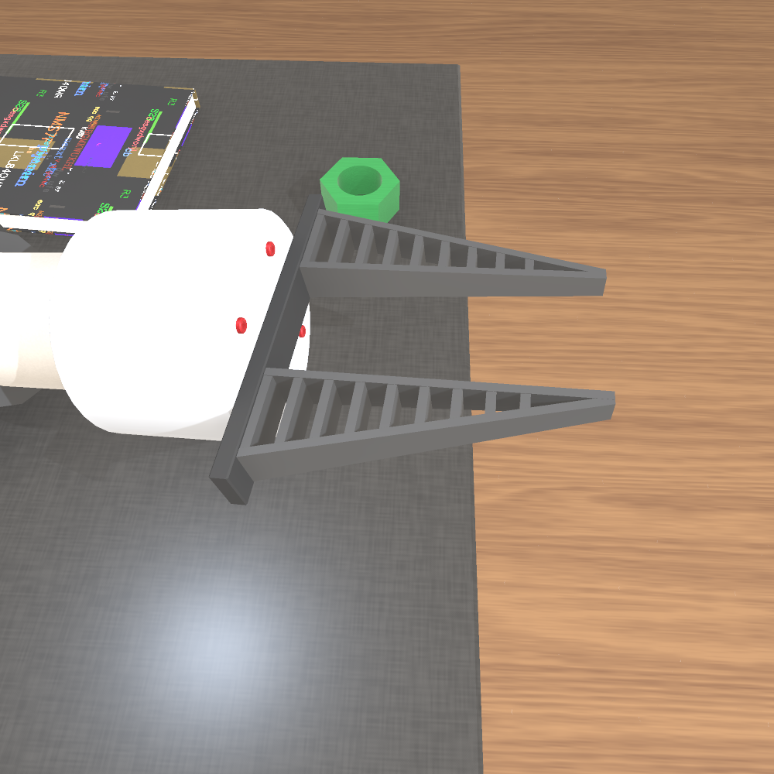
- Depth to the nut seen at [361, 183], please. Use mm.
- about 347 millimeters
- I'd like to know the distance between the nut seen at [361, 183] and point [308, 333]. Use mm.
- about 140 millimeters
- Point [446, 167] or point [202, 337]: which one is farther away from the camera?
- point [446, 167]
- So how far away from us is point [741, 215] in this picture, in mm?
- about 1281 millimeters
